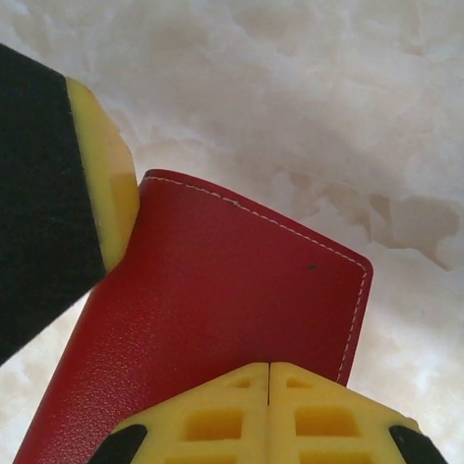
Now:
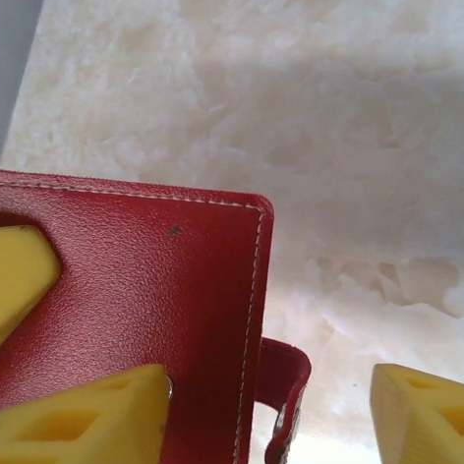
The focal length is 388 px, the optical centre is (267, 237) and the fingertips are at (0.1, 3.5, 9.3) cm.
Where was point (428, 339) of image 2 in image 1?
[410, 289]
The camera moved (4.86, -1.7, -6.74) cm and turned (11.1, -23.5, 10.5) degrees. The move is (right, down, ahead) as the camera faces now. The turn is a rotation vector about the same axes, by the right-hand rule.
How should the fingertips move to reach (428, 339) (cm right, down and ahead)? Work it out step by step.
Same point in image 1: (410, 289)
Lens distortion: small
Without the rotation = (410, 289) rotated by (-11.1, 23.5, -10.5) degrees = (672, 343)
Parallax in x = 672 - 428 = 244 px
Pixels from centre = 672 - 267 = 405 px
Depth = (focal length · move right - pixels from centre · move ahead) / parallax = (388 · 4.86 - 405 · (-6.74)) / 244 = (1885.68 - (-2729.7)) / 244 = 4615.38 / 244 = 18.9 cm
Right of the camera = (x - centre x) · depth / focal length = (428 - 267) · 18.9 / 388 = 7.8 cm
Down from the camera = (y - centre y) · depth / focal length = (339 - 237) · 18.9 / 388 = 5.0 cm
From the fingertips = (right, down, depth) - fingertips = (7.8, 5.0, 18.9) - (0.1, 3.5, 9.3) = (7.7, 1.5, 9.6) cm
Would the fingertips close on that exact spot? no
